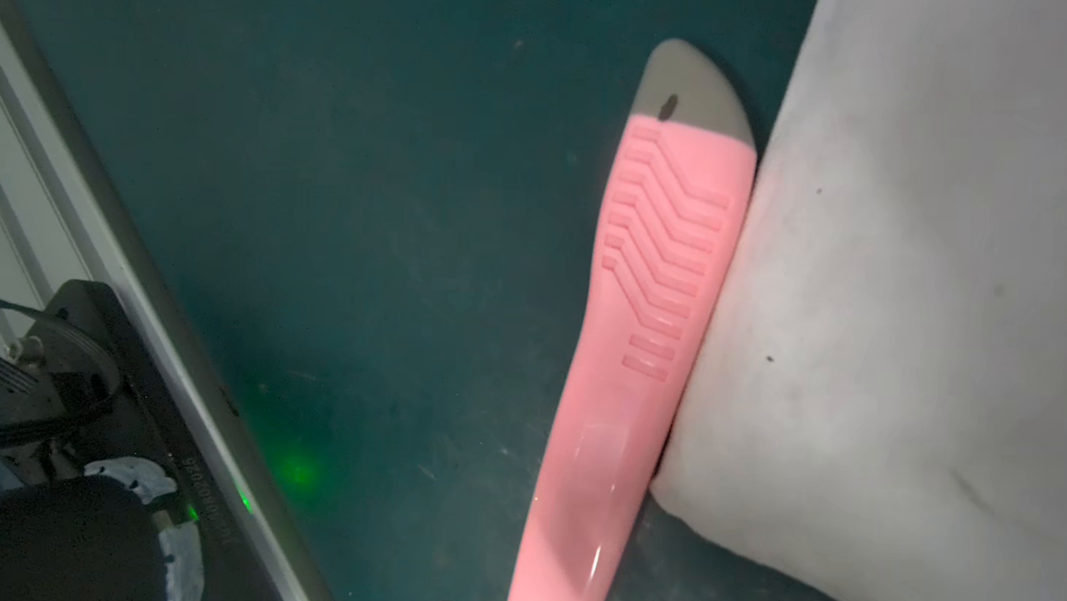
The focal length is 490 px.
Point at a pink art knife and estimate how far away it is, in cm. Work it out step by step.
Position in the image: (630, 383)
Endpoints: (574, 354), (685, 389)
Span in pixels = √((685 − 574)² + (389 − 354)²) = 116 px
Actual span ≈ 2.8 cm
Depth = focal length × actual span / span in pixels = 490 × 2.8 / 116 = 11.8 cm
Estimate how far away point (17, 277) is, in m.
0.203
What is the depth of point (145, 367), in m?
0.178
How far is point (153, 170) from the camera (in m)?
0.190
